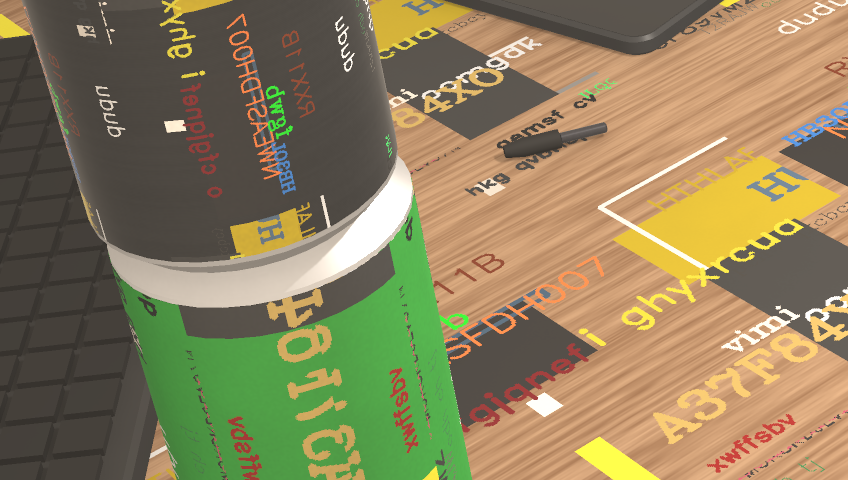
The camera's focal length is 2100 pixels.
- Point (408, 343) vs the plug at (549, 140), which is nearer the lens?
- point (408, 343)
- Please tell me the depth of point (97, 403) as seen from the camera.
- around 26.1 in
- ok so point (339, 453) and point (95, 377), which one is further away from the camera in this shot
- point (95, 377)
